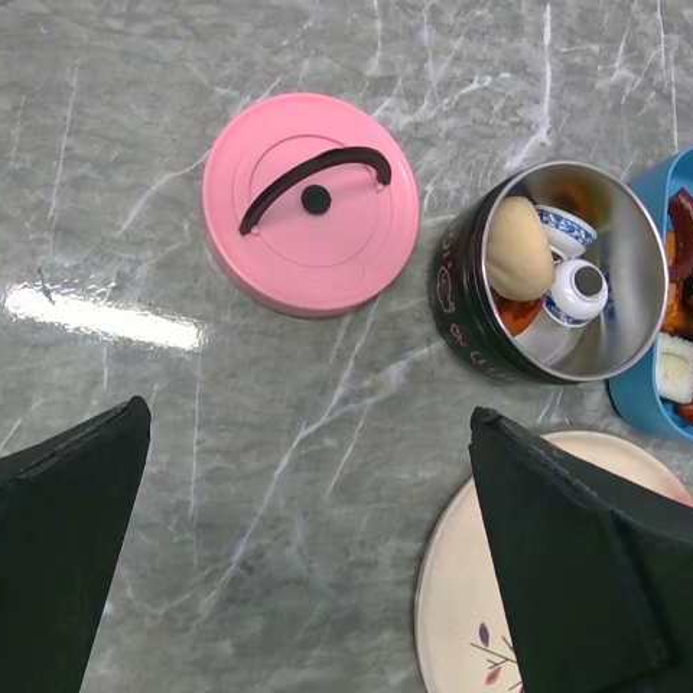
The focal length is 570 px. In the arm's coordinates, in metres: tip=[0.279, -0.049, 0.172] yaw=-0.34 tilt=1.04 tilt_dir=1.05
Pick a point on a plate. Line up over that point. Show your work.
Plate: pixel (465, 648)
Going straight down, the gripper lands at: (232, 421)
Gap right in the image: about 0.134 m
Gap up in the image: about -0.127 m
Image right, in the arm's axes = (cos(yaw), sin(yaw)) = (cos(-0.34), sin(-0.34)) = (0.943, -0.333)
Image up, in the arm's axes = (-sin(yaw), cos(yaw)) = (0.333, 0.943)
Move = gap right * image right + gap up * image up = 0.134 * (0.943, -0.333) + (-0.127) * (0.333, 0.943) = (0.084, -0.164) m
Target = tip + move = (0.279, -0.049) + (0.084, -0.164) = (0.363, -0.213) m
Distance to move = sqrt(0.084^2 + (-0.164)^2) = 0.184 m
Lined up before moving (within 0.02 m)? 0.184 >= 0.02, so no
